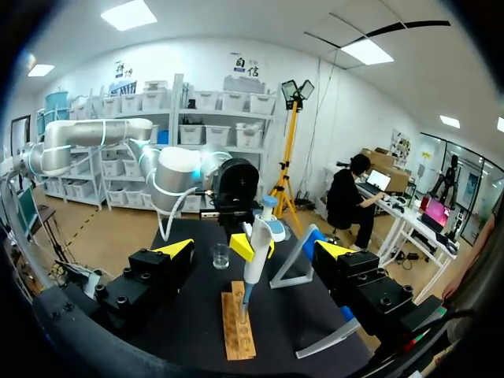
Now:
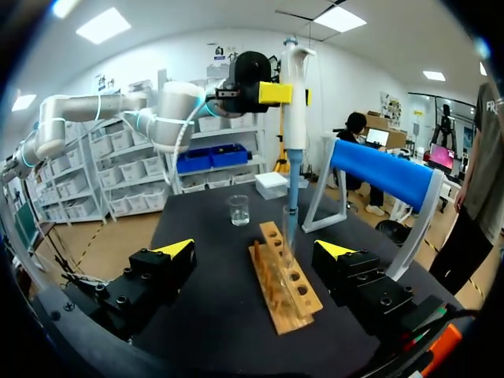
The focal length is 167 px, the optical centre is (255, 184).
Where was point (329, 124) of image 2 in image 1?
[335, 156]
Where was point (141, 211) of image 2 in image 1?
[136, 206]
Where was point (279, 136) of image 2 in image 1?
[282, 164]
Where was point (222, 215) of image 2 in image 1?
[206, 253]
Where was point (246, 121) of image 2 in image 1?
[253, 142]
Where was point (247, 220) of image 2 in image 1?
[227, 265]
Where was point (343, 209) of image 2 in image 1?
[311, 272]
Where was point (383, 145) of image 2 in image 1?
[382, 189]
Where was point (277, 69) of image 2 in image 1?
[293, 96]
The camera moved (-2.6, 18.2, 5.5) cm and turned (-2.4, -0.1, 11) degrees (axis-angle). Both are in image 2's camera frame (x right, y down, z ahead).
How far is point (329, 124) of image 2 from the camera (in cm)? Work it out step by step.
Same point in image 1: (335, 156)
Lens distortion: too large to triangulate
Depth ~ 273.1 cm
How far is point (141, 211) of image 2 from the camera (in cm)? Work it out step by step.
Same point in image 1: (136, 206)
Lens distortion: too large to triangulate
Depth ~ 185.1 cm
